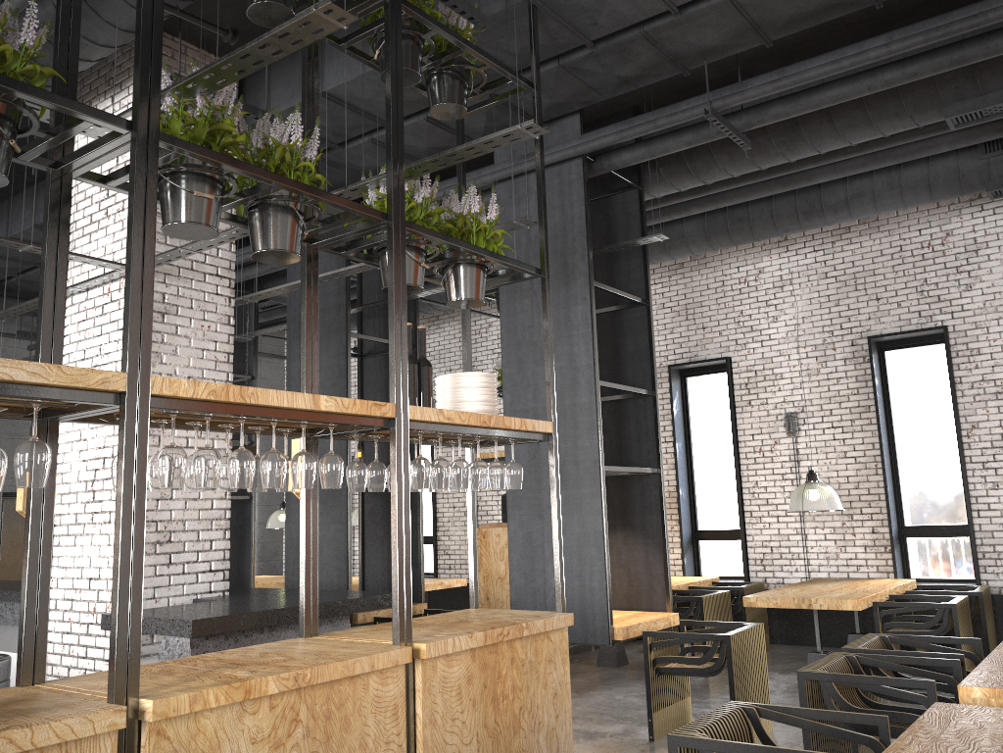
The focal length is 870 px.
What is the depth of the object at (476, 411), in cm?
461.2
